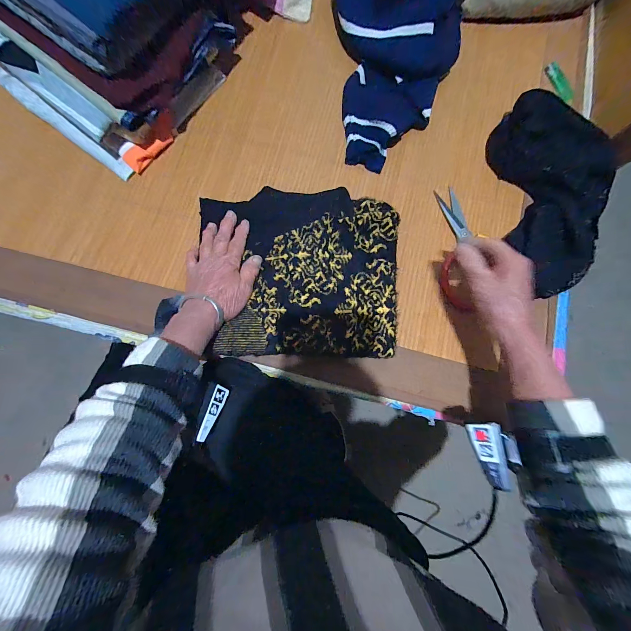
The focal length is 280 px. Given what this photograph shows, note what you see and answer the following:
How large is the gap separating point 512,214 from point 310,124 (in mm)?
366

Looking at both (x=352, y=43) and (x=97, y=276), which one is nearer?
(x=97, y=276)

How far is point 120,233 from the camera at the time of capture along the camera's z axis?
1.434 feet

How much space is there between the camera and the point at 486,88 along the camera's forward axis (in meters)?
0.487

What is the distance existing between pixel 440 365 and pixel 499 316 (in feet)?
0.387

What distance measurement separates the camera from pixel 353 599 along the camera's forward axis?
0.648 feet

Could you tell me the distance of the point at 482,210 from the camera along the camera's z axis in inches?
17.74

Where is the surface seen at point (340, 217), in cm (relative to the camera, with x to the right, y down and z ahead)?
(3.5, -13.6, 38.4)

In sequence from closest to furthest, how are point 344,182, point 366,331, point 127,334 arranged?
point 366,331
point 127,334
point 344,182

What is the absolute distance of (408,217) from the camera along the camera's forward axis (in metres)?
0.446

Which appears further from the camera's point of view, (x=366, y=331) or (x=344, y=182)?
(x=344, y=182)

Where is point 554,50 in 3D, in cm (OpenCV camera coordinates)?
(43.1, -47.8, 50.1)

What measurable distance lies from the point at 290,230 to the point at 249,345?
169 millimetres

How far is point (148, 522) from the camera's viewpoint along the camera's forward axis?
211 millimetres

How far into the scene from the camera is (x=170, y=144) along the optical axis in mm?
455

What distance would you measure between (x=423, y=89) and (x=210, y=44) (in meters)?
0.346

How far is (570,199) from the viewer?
41.9cm

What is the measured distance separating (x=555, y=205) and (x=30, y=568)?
0.658 m

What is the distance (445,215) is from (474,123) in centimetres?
18.1

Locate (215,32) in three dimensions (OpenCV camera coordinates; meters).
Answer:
(-0.156, -0.441, 0.432)

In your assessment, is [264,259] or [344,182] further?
[344,182]

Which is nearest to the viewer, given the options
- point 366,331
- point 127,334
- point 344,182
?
point 366,331

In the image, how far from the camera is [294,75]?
0.485 meters
